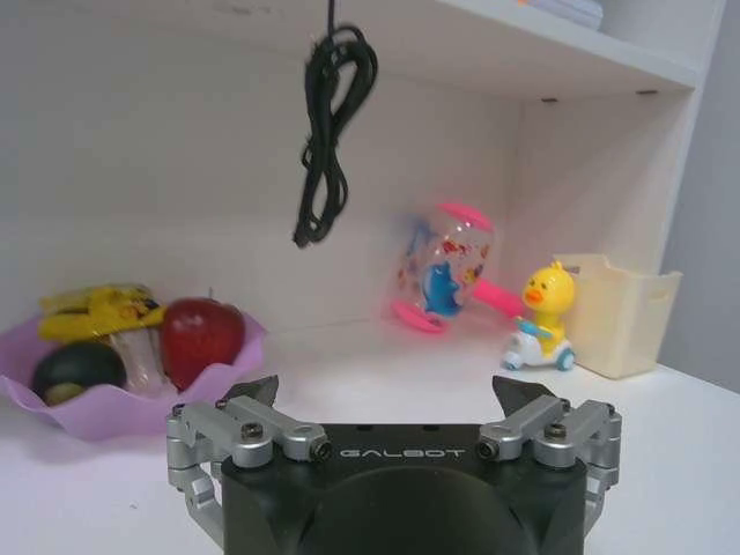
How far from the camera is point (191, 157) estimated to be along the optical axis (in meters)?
0.49

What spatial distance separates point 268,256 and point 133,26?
275 mm

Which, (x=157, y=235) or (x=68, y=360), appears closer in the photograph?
(x=68, y=360)

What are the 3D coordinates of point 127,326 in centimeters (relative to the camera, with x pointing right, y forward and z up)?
(-20.6, 39.3, -4.0)

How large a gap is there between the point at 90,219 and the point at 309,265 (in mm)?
253

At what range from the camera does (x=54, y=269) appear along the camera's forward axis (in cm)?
44.9

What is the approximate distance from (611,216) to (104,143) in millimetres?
623

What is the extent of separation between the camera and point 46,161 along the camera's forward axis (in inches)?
16.81

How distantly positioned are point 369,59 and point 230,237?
0.34 m

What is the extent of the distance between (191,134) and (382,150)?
24.5 cm

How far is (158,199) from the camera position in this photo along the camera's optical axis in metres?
0.49

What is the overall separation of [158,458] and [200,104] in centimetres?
35.7

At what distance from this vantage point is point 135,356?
1.274ft

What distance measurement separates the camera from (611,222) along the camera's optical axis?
0.62m

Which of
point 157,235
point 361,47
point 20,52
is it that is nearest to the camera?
point 361,47

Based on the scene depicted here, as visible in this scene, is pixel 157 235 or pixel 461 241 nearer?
pixel 157 235

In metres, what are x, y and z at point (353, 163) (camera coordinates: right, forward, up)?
(-0.015, 0.593, 0.154)

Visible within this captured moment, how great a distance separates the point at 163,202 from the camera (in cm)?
49.0

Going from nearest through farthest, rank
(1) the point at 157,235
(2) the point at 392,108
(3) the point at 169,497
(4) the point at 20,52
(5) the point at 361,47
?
(5) the point at 361,47, (3) the point at 169,497, (4) the point at 20,52, (1) the point at 157,235, (2) the point at 392,108

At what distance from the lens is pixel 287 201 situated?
56.4 centimetres

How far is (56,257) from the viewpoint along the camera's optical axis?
44.7cm

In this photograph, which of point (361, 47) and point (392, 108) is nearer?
point (361, 47)

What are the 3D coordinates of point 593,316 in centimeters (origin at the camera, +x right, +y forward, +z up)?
(28.1, 55.3, -4.3)
